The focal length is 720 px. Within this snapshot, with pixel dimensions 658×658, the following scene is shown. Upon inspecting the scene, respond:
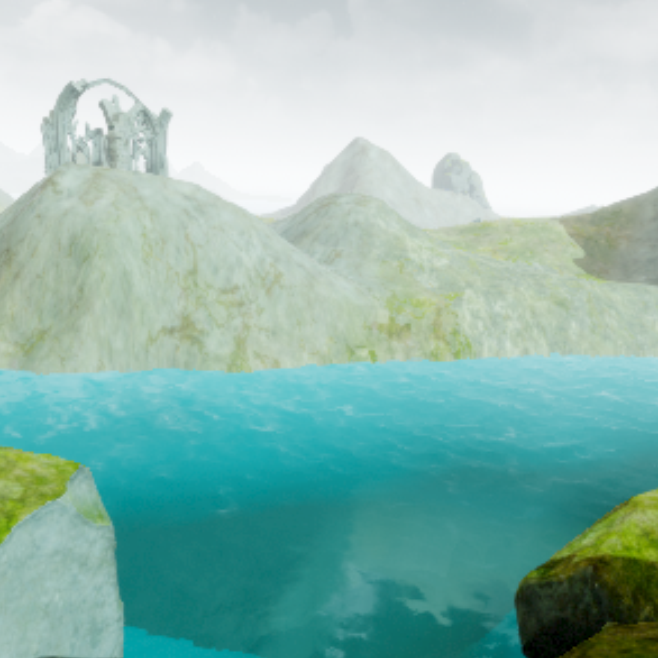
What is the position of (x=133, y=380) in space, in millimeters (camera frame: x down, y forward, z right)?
(2547, 34336, -8663)

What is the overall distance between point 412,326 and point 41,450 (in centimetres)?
1903

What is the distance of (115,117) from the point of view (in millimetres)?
61217

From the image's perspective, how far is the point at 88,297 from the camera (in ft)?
112

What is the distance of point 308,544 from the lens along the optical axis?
1149 inches

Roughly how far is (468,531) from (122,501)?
47.5 ft

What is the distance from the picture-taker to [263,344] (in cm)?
3607

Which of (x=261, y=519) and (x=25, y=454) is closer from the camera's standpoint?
(x=25, y=454)

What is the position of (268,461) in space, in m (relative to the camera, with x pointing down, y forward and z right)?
(5.73, 30.64, -2.38)

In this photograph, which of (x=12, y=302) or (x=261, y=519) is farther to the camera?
(x=12, y=302)

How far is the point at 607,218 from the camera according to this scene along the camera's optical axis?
192ft

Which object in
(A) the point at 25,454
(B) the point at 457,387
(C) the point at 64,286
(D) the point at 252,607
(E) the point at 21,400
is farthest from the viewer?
(B) the point at 457,387

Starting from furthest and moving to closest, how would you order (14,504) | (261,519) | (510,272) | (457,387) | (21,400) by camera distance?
(510,272), (457,387), (21,400), (261,519), (14,504)

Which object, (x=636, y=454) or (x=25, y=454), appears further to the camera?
(x=636, y=454)

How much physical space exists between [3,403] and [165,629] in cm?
1265

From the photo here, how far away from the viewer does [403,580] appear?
27450 mm

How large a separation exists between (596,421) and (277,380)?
16645 mm

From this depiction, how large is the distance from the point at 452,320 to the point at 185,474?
17.4 metres

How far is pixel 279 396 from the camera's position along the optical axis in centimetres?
3386

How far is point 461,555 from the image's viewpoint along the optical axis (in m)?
29.4

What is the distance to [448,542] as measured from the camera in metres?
29.4

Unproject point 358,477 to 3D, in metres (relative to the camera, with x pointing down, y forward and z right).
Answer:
(6.67, 31.48, 1.45)

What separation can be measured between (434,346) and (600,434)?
991cm
